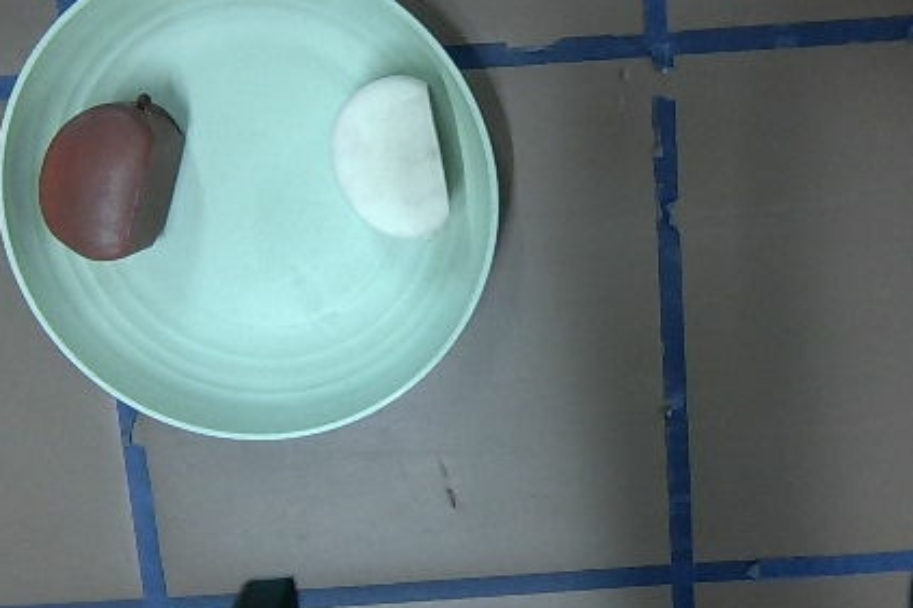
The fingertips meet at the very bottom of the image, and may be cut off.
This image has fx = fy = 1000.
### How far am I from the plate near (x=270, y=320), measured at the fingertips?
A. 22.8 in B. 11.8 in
B

